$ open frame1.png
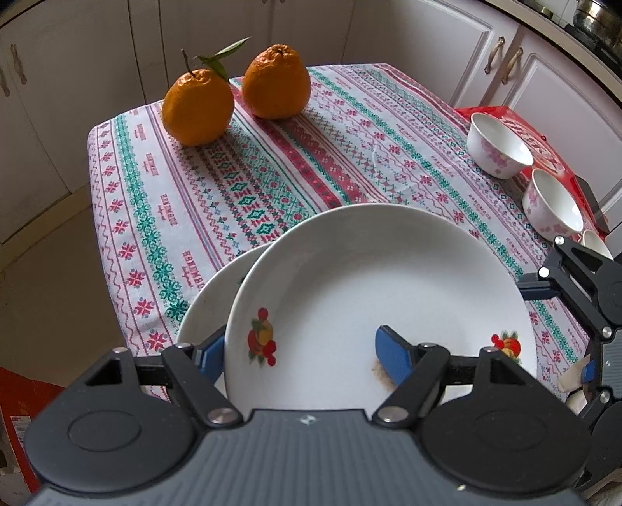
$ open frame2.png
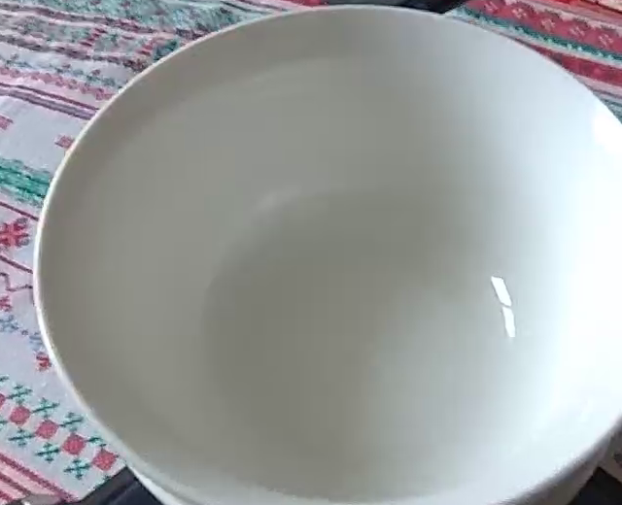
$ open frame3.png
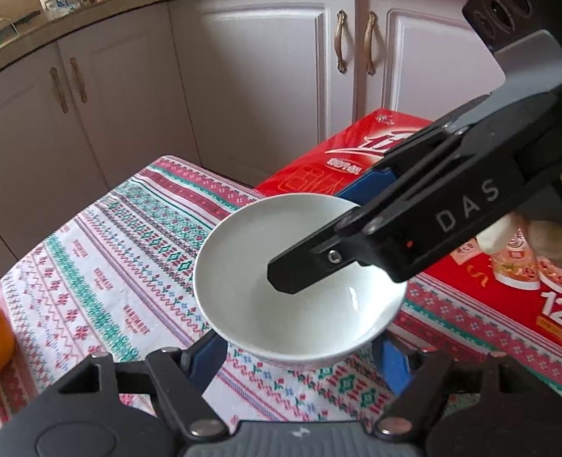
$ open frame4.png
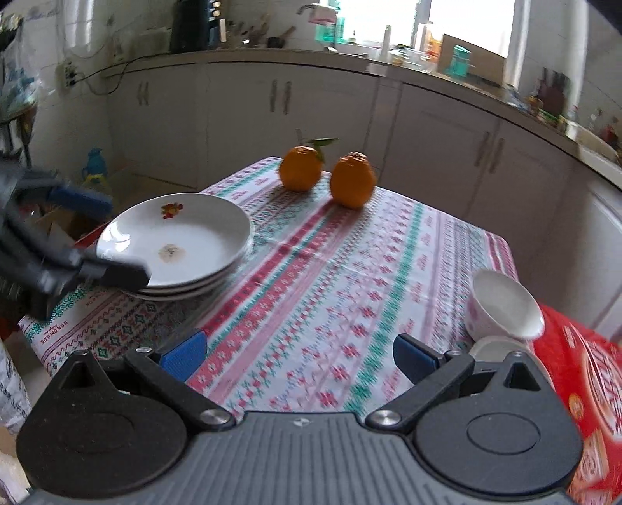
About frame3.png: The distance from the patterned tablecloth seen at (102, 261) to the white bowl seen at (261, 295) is 217 mm.
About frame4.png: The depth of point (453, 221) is 512 mm.
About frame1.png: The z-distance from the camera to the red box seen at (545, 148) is 489 mm.
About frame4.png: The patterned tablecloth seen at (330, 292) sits 323 mm from the camera.
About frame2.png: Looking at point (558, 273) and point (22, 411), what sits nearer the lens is point (558, 273).
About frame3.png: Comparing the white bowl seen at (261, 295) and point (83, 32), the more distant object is point (83, 32).
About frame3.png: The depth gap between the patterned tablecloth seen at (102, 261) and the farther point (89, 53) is 378 mm.
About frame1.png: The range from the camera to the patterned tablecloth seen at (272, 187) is 265 mm.
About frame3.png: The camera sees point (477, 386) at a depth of 78 mm.
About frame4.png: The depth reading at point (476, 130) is 812 mm.
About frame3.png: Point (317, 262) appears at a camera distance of 119 mm.
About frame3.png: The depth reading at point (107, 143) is 862 mm.
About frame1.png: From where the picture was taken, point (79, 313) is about 694 mm away.
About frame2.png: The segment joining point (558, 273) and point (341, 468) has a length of 59 mm.
